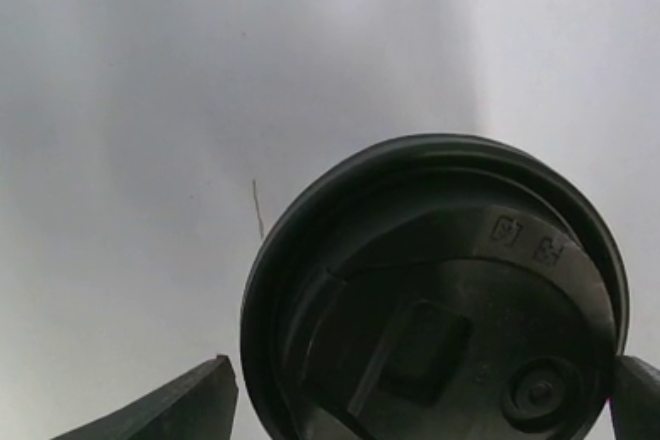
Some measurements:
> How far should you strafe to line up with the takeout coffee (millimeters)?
right: 3 millimetres
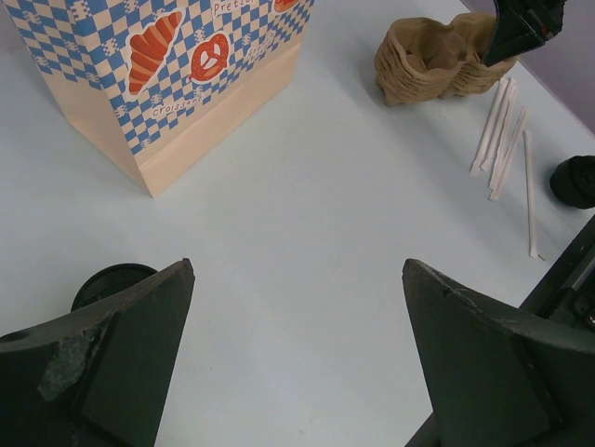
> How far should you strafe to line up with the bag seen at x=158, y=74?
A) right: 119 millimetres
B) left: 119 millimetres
B)
